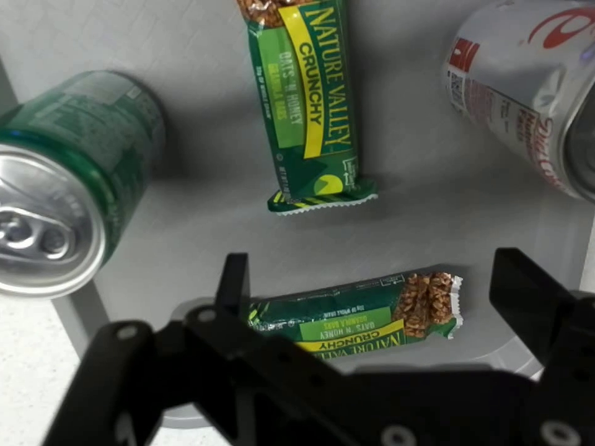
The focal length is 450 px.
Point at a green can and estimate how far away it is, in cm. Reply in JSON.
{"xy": [35, 184], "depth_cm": 13.2}
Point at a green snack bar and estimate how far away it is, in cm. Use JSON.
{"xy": [379, 313], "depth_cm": 25.9}
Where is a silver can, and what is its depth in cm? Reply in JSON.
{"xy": [561, 67], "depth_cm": 13.1}
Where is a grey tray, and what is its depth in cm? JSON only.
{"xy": [467, 203], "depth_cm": 25.4}
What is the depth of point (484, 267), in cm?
27.6
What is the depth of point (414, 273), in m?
0.27
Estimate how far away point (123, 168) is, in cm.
15.6
